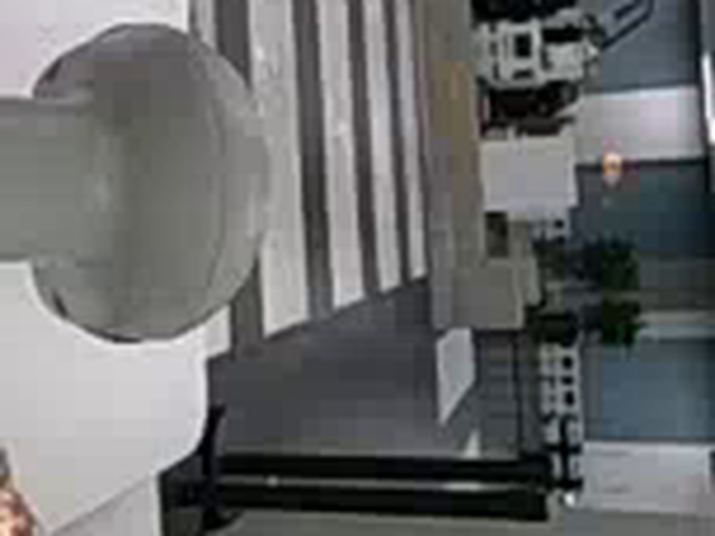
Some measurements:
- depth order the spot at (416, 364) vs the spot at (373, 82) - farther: the spot at (416, 364)
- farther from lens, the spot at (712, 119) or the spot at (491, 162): the spot at (712, 119)
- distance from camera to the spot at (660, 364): 15.7 m
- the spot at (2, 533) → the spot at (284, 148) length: 3.3 m
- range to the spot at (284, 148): 3.7 m
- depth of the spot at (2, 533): 0.4 m
